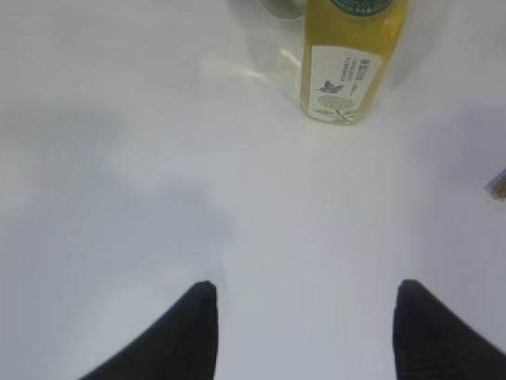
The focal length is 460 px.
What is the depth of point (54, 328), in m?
0.351
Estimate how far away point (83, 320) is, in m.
0.353
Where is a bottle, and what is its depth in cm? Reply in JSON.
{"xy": [353, 53], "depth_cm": 26.7}
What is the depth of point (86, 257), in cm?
36.2
